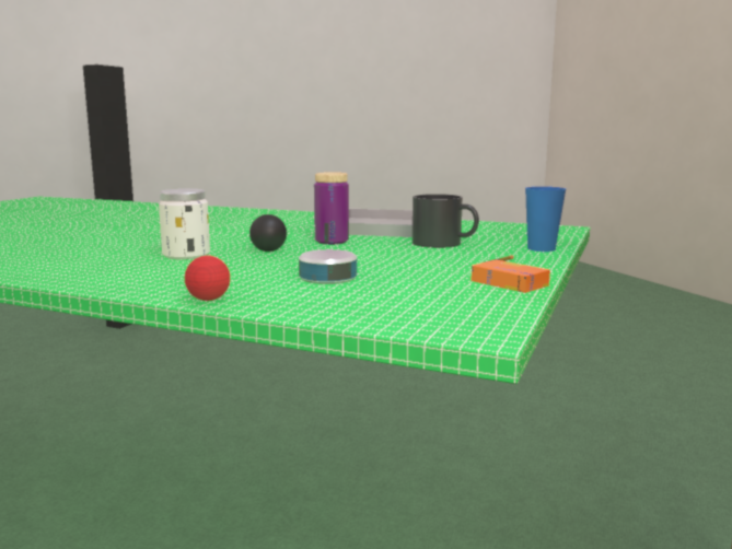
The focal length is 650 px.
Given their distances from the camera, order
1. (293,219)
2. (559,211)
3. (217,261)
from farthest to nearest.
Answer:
(293,219), (559,211), (217,261)

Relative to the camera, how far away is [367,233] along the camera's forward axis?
51.41 inches

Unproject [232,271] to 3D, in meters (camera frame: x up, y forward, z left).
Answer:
(0.004, 0.987, 0.205)

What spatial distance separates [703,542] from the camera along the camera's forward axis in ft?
5.292

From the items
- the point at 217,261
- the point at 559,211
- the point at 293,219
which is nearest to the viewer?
the point at 217,261

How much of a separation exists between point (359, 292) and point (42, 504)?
53.01 inches

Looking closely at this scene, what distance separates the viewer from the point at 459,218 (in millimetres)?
1184

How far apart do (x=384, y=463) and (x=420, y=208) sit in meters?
1.041

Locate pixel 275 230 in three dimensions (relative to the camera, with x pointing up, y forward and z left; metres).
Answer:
(0.076, 1.105, 0.156)

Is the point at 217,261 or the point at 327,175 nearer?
the point at 217,261

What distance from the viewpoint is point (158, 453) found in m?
1.990

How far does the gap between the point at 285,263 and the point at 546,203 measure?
454mm

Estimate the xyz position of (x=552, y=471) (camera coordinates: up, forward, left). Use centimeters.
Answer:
(-57.7, 192.4, -54.2)

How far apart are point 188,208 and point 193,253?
0.075m

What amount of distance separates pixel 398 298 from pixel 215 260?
0.239 metres

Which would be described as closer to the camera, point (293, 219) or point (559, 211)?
point (559, 211)

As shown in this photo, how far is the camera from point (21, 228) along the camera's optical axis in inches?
55.18

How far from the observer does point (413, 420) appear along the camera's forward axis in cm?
223.9

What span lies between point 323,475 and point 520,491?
554mm

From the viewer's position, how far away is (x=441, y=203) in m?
1.159

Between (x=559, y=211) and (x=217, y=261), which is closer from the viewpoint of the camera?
(x=217, y=261)

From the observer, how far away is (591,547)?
158.6 centimetres

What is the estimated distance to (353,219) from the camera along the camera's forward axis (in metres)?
1.507
